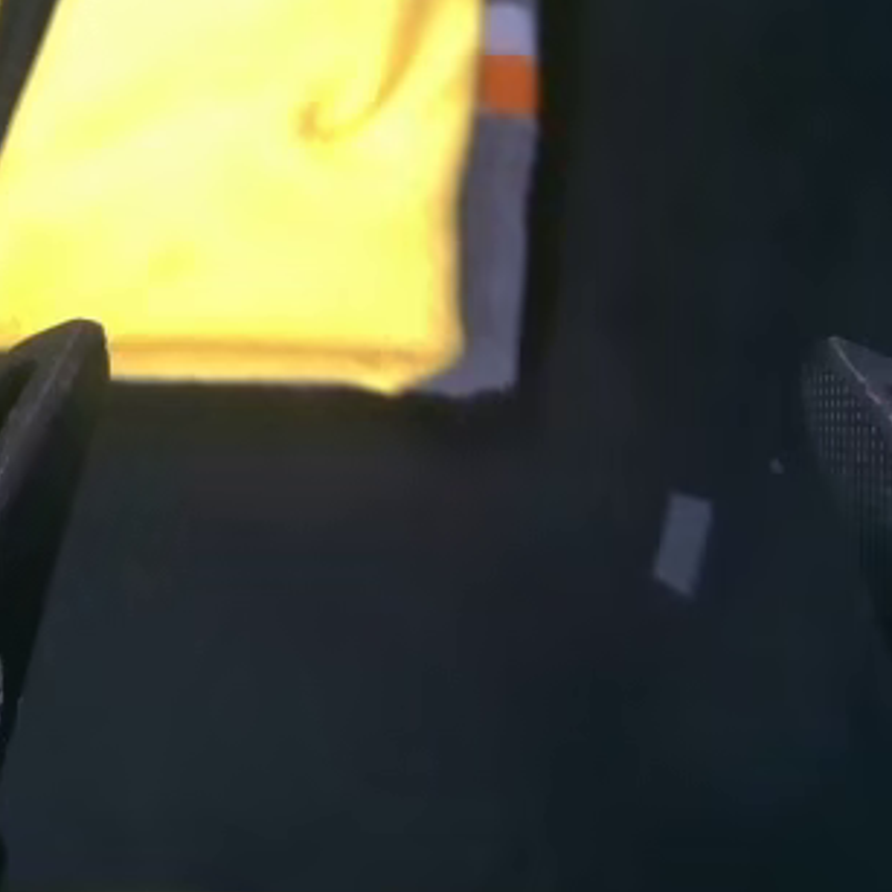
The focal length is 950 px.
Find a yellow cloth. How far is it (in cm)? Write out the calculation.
Location: (216, 207)
Edge pixels: (20, 107), (466, 133)
Apparent size = √((466 - 20)² + (133 - 107)²) = 447 px
Physical size ≈ 12.0 cm
Distance = focal length · physical size / apparent size = 950 · 12.0 / 447 = 25.5 cm
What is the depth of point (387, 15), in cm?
24.6
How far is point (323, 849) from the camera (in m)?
0.31
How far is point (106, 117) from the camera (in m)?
0.25
